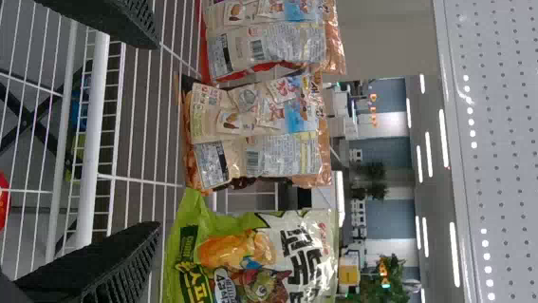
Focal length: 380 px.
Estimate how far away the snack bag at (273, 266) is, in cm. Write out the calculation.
Physical size ≈ 21.7 cm
Edge pixels: (165, 261), (336, 270)
Size in the image = √((336 − 165)² + (270 − 261)²) = 171 px
Depth = focal length × physical size / size in the image = 380 × 21.7 / 171 = 48.2 cm
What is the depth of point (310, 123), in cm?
50.7
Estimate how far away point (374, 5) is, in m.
1.654
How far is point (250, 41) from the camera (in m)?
0.516
